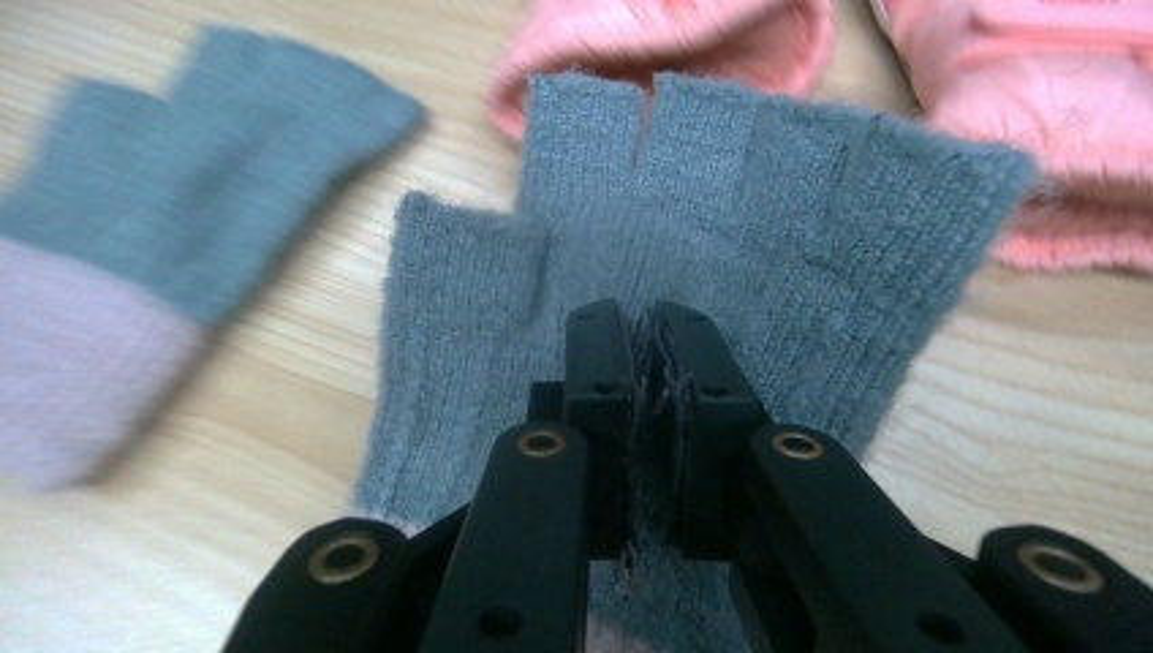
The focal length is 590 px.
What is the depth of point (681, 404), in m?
0.079
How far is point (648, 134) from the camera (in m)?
0.118
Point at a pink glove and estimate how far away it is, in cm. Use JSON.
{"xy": [751, 42], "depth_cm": 16.4}
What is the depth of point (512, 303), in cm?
10.7
